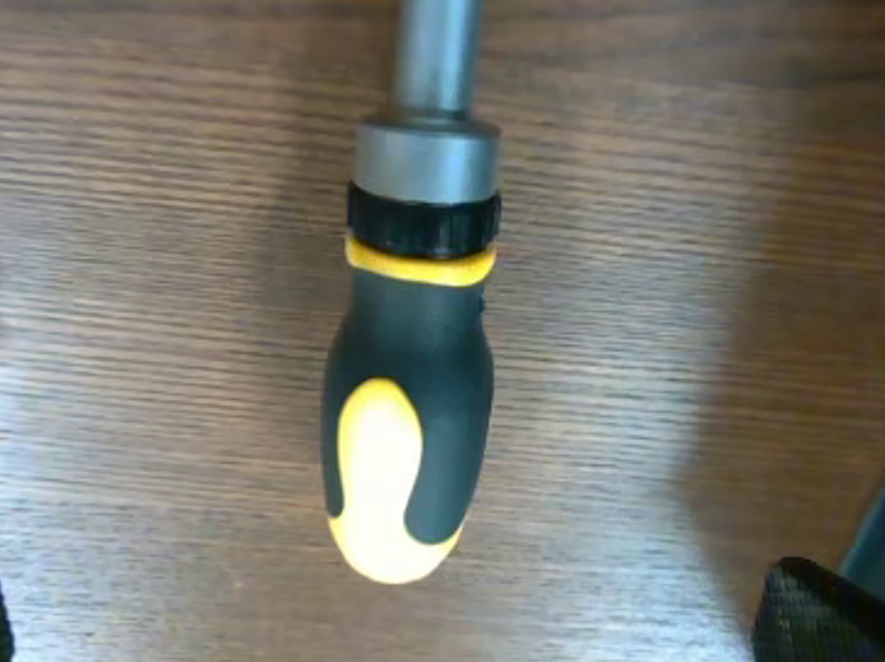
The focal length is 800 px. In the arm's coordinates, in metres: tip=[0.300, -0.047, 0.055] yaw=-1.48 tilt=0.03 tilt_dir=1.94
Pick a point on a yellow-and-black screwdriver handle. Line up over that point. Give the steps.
Yellow-and-black screwdriver handle: at (411, 362)
Going straight down, the gripper lands at: (390, 434)
Error right in the image ≈ 0.003 m
Error up in the image ≈ 0.012 m
Image right, in the arm's axes = (cos(yaw), sin(yaw)) = (cos(-1.48), sin(-1.48)) = (0.091, -0.996)
Image up, in the arm's axes = (-sin(yaw), cos(yaw)) = (0.996, 0.091)
Move = error right * image right + error up * image up = 0.003 * (0.091, -0.996) + 0.012 * (0.996, 0.091) = (0.012, -0.002) m
New position = tip + move = (0.300, -0.047) + (0.012, -0.002) = (0.312, -0.049) m
Distance to move = sqrt(0.012^2 + (-0.002)^2) = 0.012 m
Lined up to begin with (within 0.02 m)? 0.012 < 0.02, so yes
